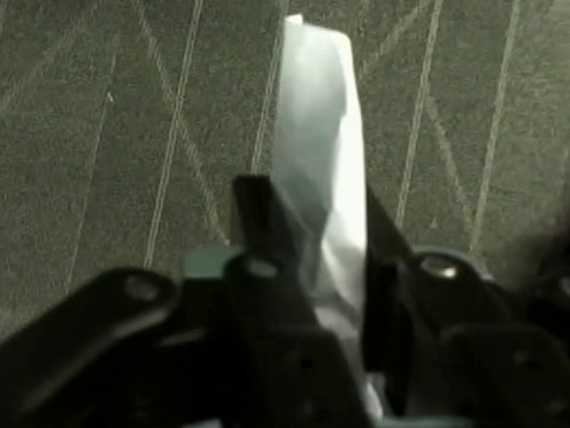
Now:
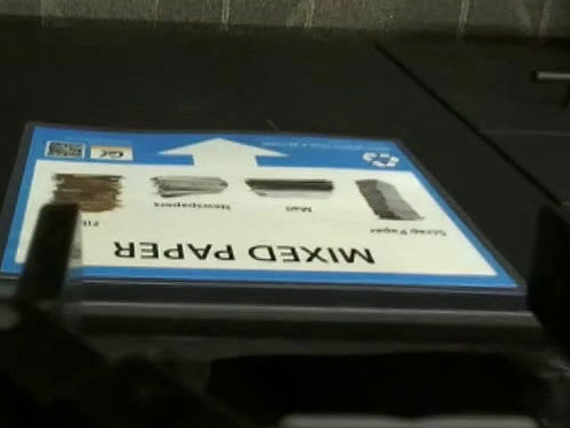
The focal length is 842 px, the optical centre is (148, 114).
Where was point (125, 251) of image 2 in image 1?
out of view
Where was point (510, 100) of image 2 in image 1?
out of view
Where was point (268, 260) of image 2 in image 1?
out of view
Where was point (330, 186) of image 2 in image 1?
out of view
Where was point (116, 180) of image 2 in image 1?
out of view
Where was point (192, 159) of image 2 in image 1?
out of view
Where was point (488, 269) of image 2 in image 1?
out of view
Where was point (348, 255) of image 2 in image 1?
out of view
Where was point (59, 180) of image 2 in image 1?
out of view
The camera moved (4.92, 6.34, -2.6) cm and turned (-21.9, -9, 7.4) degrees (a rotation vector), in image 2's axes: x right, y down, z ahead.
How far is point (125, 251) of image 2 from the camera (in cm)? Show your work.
Match in image 1: out of view, so can't triangulate
Estimated depth: about 47.3 cm
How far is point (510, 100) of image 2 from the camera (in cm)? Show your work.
Match in image 1: out of view, so can't triangulate
Estimated depth: about 78.3 cm
